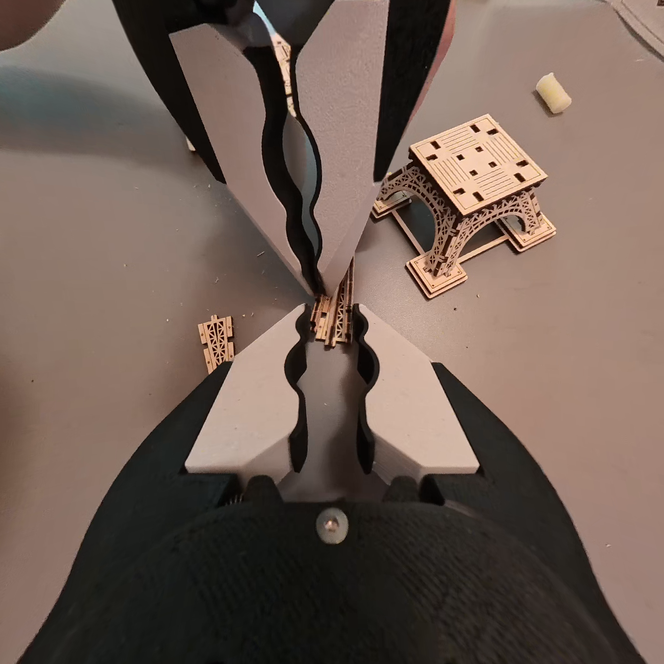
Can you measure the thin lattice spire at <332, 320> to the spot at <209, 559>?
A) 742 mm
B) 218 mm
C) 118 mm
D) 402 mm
C
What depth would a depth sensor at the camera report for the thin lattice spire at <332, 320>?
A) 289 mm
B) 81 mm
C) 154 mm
C
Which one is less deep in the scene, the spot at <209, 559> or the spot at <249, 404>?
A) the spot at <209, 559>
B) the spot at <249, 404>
A
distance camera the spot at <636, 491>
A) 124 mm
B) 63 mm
A
